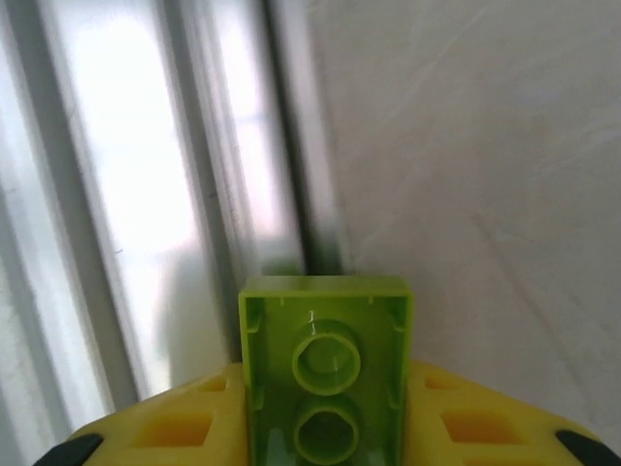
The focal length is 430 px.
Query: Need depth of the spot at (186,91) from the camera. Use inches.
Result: 3.3 in
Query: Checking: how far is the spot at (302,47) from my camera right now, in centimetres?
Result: 8.3 cm
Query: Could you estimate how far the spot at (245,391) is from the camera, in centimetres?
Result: 7.8 cm
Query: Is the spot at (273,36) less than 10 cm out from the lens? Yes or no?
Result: Yes
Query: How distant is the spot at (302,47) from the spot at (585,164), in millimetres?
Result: 64 mm
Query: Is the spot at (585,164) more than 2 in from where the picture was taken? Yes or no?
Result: Yes
